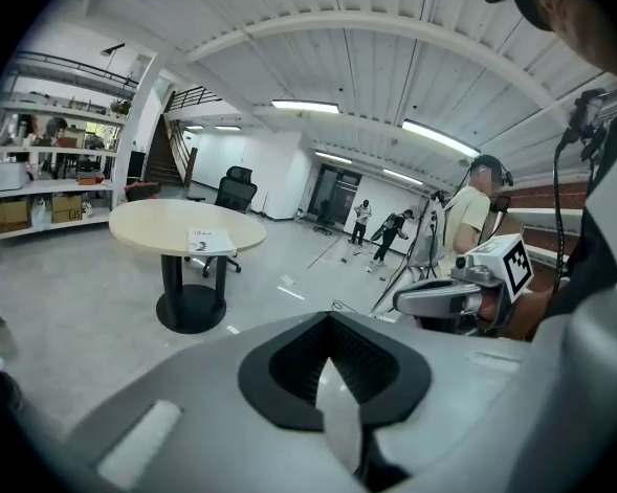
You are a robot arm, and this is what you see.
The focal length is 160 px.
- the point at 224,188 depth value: 1.8 m
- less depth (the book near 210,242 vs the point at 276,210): the book near 210,242
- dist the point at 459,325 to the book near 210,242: 0.8 m
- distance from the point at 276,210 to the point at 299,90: 3.1 m
